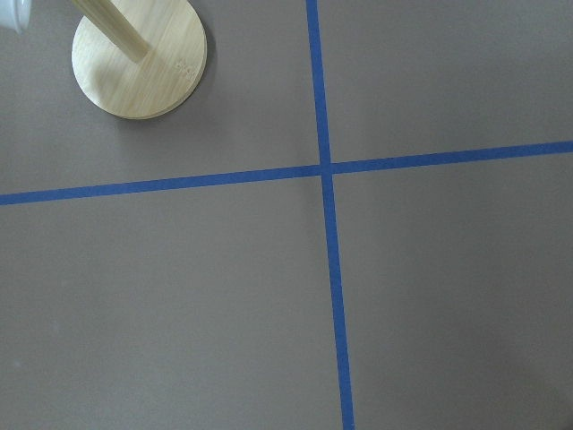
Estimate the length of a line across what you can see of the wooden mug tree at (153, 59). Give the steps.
Physical size: about 12.7 cm
Edge pixels: (72, 59), (205, 59)
Size in the image = 205 - 72 = 133 px
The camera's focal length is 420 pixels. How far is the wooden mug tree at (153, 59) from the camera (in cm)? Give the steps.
Depth = focal length * physical size / size in the image = 420 * 12.7 / 133 = 40.1 cm
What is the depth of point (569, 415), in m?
0.351
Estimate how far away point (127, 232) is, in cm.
39.1
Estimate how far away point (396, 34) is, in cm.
37.7
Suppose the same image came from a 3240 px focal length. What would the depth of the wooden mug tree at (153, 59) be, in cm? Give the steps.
Depth = focal length * physical size / size in the image = 3240 * 12.7 / 133 = 309.4 cm
